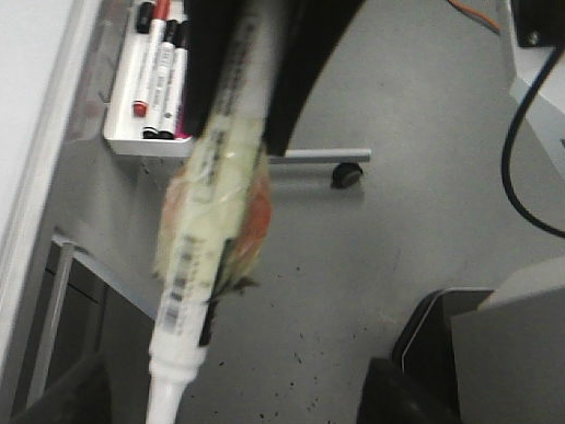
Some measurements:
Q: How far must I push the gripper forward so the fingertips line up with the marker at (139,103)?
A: 43.3 cm
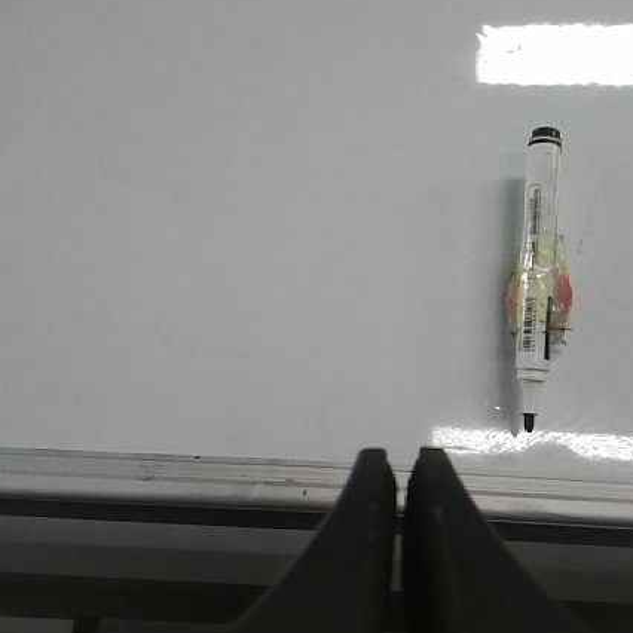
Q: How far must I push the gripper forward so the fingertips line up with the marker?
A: 20.5 cm
